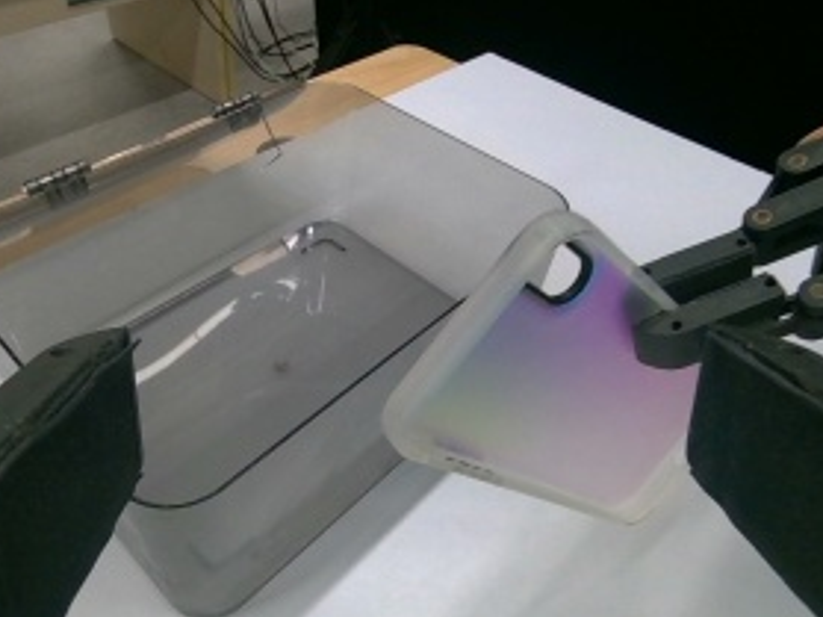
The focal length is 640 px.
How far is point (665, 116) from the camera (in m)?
1.035
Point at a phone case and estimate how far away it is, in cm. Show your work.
Location: (529, 408)
Endpoints: (498, 482), (659, 287)
Span in pixels = sqrt((659 - 498)**2 + (482 - 287)**2) = 253 px
Real span ~ 7.6 cm
Distance = focal length * real span / span in pixels = 640 * 7.6 / 253 = 19.2 cm
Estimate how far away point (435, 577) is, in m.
0.268
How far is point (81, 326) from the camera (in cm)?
35.3
